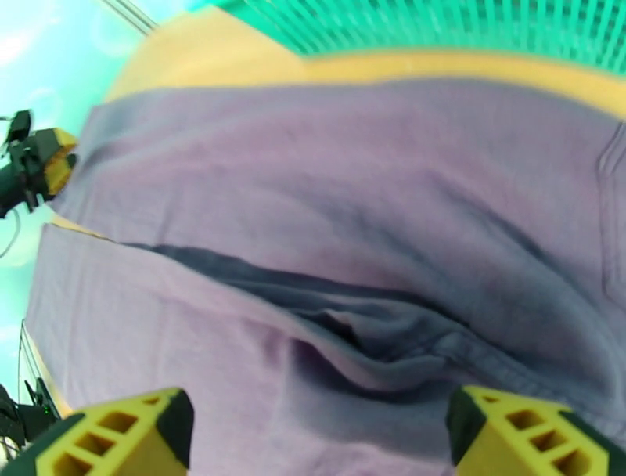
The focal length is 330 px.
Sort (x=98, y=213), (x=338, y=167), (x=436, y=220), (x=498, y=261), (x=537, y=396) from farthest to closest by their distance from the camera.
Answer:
(x=98, y=213) > (x=338, y=167) > (x=436, y=220) > (x=498, y=261) > (x=537, y=396)

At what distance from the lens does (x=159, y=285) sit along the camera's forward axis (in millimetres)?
240

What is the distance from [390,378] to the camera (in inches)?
5.50

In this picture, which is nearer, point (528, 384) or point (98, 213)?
point (528, 384)

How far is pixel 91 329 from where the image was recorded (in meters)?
0.279

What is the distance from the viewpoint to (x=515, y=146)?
0.153 m

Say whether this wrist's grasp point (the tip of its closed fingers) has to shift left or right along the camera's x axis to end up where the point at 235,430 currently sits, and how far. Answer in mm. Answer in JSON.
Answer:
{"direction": "left", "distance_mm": 56}

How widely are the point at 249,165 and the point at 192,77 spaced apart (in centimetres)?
19.3

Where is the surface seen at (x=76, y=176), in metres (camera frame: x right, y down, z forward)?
(-0.421, -0.121, 0.430)

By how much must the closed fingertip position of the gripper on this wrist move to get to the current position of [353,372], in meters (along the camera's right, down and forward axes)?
(0.013, 0.009, 0.055)

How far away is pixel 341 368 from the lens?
14.8cm

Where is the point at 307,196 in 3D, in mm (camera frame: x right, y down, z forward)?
(-9, -31, 202)

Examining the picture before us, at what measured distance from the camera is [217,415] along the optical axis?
0.607 ft

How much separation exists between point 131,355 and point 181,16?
1.928 feet

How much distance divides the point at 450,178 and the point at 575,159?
0.080 m

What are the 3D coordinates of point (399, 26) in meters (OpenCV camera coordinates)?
(0.050, -0.140, 0.168)

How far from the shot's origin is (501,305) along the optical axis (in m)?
0.136

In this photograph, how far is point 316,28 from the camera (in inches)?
7.33

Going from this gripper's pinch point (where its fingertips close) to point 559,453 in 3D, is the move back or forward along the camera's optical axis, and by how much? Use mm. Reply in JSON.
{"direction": "back", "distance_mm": 44}

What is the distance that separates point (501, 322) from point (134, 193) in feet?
1.106

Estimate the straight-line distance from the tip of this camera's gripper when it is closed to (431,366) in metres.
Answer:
0.066

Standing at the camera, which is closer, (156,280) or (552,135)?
(552,135)

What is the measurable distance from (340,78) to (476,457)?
23.9 centimetres

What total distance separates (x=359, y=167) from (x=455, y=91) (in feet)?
0.267

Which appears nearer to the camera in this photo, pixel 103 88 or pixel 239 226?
pixel 239 226

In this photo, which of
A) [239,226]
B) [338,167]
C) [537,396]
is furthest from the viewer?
[239,226]

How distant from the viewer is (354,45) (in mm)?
202
